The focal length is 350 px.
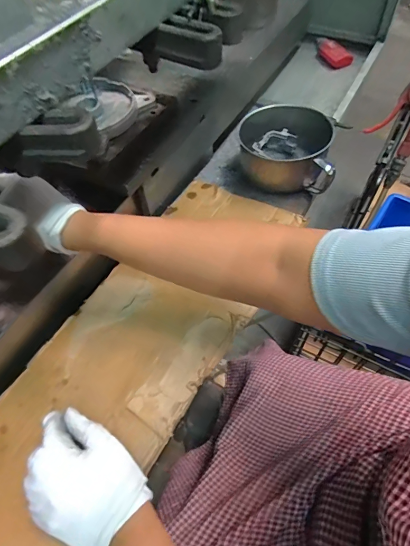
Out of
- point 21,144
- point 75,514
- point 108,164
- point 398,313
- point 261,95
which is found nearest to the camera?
point 398,313

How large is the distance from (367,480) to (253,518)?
5.69 inches

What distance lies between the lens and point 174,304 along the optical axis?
480mm

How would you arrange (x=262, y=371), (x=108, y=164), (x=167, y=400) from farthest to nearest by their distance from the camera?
(x=262, y=371) → (x=108, y=164) → (x=167, y=400)

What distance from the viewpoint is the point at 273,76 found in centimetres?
79.4

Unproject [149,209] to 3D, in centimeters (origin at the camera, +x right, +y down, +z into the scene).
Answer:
(-8.5, -9.8, 55.0)

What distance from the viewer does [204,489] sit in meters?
0.491

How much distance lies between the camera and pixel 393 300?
236 mm

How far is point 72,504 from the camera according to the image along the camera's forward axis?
0.306 metres

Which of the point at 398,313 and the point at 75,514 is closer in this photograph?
the point at 398,313

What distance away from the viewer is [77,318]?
476 millimetres

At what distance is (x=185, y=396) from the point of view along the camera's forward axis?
400 millimetres

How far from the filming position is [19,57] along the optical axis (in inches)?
9.30

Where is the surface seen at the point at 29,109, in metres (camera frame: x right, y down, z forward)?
(-0.123, -0.114, 0.255)

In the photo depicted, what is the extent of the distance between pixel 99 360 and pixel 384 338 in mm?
321

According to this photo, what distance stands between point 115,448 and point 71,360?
0.458ft

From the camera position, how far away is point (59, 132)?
0.256 meters

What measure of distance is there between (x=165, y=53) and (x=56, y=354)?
36.5 centimetres

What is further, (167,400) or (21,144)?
(167,400)

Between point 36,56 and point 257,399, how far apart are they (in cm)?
53.7

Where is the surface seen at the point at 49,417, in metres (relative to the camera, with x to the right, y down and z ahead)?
(-0.161, 0.151, 0.365)

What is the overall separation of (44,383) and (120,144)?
1.072 ft
